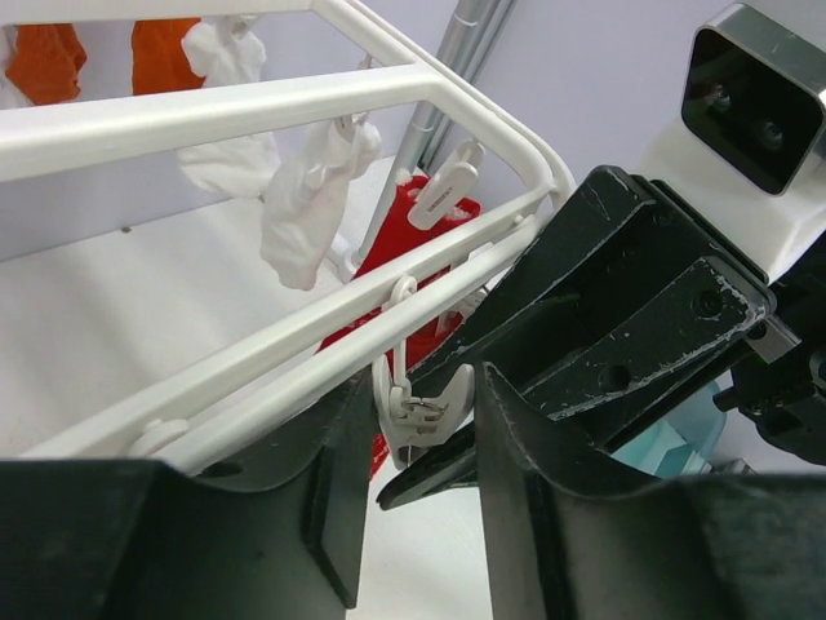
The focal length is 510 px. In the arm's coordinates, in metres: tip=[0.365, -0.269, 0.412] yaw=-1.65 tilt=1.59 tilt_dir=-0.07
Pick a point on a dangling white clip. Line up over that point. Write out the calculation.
Dangling white clip: pixel (420, 423)
Going straight down, the gripper lands at: (259, 617)
Gap right in the image: about 0.006 m
Gap up in the image: about -0.007 m, ignoring height (the point only appears above the landing spot because of the viewpoint)
Image right, in the arm's axes = (cos(yaw), sin(yaw)) = (cos(-1.65), sin(-1.65)) = (-0.079, -0.997)
Image up, in the arm's axes = (-sin(yaw), cos(yaw)) = (0.997, -0.079)
Move = gap right * image right + gap up * image up = 0.006 * (-0.079, -0.997) + (-0.007) * (0.997, -0.079) = (-0.007, -0.005) m
Goal = tip + move = (0.365, -0.269) + (-0.007, -0.005) = (0.358, -0.274) m
Length of the move = sqrt((-0.007)^2 + (-0.005)^2) = 0.009 m
Lined up already (within 0.02 m)? 0.009 < 0.02, so yes
